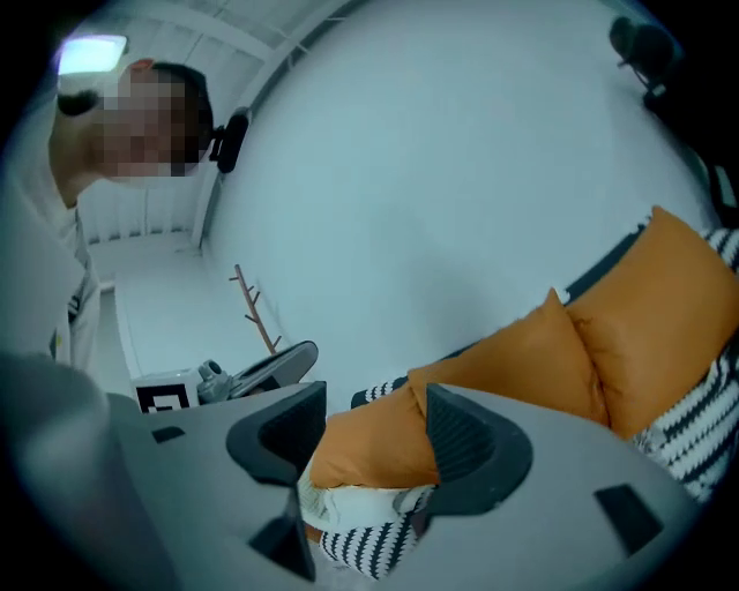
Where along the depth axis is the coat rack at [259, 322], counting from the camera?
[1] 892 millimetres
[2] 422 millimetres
[1] 892 millimetres
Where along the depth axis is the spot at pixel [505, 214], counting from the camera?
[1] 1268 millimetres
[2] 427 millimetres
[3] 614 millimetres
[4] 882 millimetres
[2] 427 millimetres
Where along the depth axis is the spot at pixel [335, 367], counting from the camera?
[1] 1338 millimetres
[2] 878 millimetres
[2] 878 millimetres
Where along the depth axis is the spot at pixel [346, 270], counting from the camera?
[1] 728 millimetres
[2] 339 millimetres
[1] 728 millimetres
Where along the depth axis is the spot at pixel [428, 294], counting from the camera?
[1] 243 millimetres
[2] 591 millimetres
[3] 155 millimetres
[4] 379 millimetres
[2] 591 millimetres
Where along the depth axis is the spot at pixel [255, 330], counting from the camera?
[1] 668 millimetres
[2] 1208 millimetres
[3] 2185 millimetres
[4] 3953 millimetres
[2] 1208 millimetres
